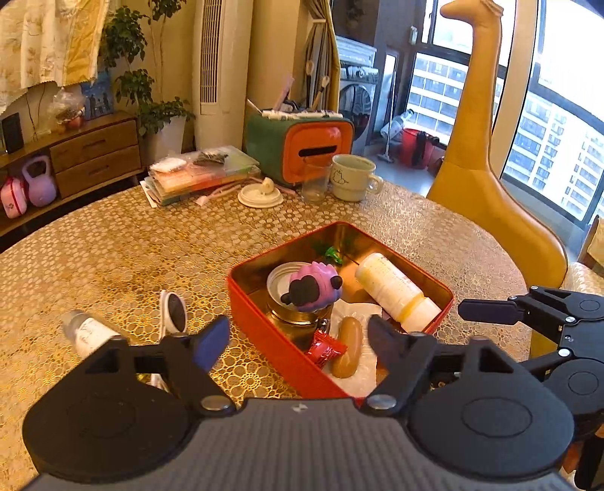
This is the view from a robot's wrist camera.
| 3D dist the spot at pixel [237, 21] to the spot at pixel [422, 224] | 1.6 m |
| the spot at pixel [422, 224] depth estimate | 0.5 m |
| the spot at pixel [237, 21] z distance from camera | 1.2 m |
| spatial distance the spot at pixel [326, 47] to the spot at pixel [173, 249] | 1.4 m |
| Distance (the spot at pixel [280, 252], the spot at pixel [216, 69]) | 1.5 m |
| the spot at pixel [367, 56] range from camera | 1.8 m |
